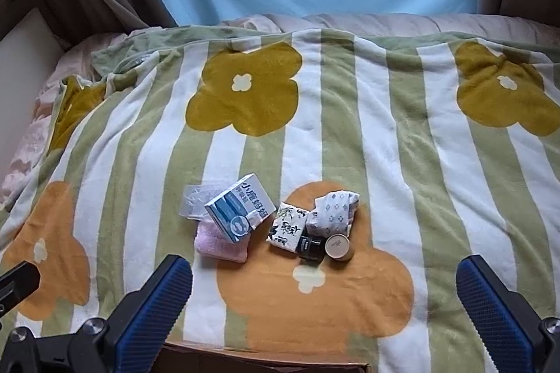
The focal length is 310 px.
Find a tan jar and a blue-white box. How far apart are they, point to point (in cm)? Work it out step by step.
Tan jar: pixel (339, 248), depth ≈ 41.0 cm
Blue-white box: pixel (237, 208), depth ≈ 42.2 cm
Offset across the image ≈ 15.0 cm
Depth offset = 42.2 - 41.0 = 1.2 cm
Total distance = √(offset across the image² + depth offset²) = √(15.0² + 1.2²) = 15.0 cm
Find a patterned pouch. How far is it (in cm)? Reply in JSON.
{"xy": [335, 212], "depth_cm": 42.3}
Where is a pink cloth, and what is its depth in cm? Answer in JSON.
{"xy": [222, 245], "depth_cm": 42.7}
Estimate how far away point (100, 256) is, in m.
0.43
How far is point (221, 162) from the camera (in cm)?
51.8
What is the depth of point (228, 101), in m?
0.60
